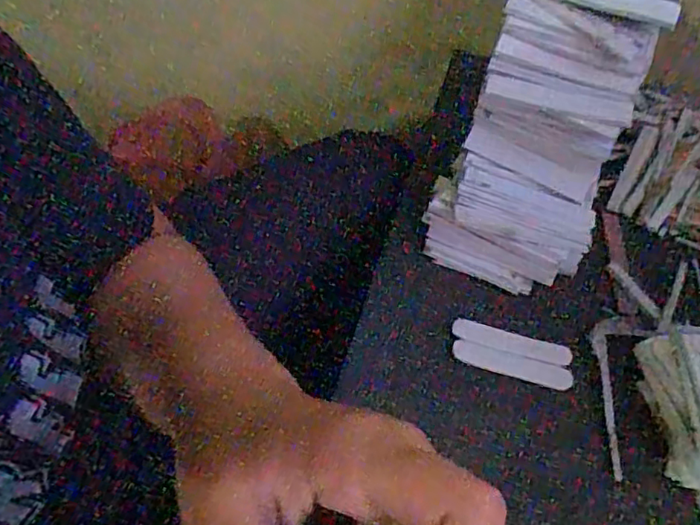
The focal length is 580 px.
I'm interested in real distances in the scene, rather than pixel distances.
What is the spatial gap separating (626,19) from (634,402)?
27.2 centimetres

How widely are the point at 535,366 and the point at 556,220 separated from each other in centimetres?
11.5

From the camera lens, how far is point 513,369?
1.376 feet

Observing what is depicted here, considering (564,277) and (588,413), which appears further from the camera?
(564,277)

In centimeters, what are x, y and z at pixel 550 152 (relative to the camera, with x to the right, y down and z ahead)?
(15.7, -8.5, 43.6)

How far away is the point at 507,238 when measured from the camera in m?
0.443

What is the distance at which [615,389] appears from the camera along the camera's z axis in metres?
0.397

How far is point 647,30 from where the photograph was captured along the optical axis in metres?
0.392

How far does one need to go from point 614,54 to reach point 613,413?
0.839 feet

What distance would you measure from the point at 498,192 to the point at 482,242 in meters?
0.040

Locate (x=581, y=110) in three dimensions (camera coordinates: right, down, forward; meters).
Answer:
(0.171, -0.112, 0.412)

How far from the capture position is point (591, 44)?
40.5cm

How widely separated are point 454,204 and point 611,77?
144mm

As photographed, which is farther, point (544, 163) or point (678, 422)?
point (544, 163)

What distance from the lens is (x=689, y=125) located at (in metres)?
0.531

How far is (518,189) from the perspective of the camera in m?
0.444

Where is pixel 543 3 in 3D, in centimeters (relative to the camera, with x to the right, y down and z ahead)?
(14.4, -19.0, 41.4)

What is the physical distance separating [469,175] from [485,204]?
0.026 m

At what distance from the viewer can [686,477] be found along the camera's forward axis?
36.0cm

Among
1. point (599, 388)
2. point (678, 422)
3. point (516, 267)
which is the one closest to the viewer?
point (678, 422)

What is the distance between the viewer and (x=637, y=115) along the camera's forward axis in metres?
0.547

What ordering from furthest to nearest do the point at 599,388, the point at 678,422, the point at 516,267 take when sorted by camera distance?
the point at 516,267 > the point at 599,388 > the point at 678,422

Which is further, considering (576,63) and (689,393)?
(576,63)
